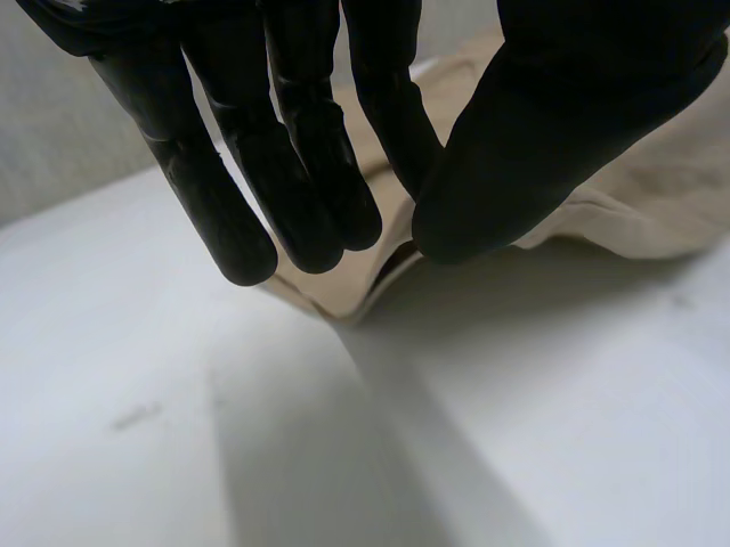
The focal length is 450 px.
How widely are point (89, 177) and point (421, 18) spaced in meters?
0.606

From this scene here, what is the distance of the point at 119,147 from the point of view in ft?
2.236

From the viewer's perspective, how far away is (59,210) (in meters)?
0.652

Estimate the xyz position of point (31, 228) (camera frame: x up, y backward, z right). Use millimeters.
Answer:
(67, -607, -458)

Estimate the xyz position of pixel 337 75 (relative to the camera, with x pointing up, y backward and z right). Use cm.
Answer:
(34.3, -75.8, -4.9)

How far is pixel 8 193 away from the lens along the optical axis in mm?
652

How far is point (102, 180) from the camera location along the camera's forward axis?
690 millimetres

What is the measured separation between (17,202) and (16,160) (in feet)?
0.208

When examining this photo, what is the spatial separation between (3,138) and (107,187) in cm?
13.8

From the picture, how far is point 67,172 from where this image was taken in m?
0.669

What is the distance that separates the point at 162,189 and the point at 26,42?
250 millimetres

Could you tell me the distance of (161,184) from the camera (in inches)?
25.78

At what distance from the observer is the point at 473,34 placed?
32.35 inches

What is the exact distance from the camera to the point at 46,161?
0.652 metres

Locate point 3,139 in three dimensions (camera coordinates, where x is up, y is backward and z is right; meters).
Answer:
(0.194, -0.623, -0.508)

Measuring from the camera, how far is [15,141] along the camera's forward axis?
0.629 metres
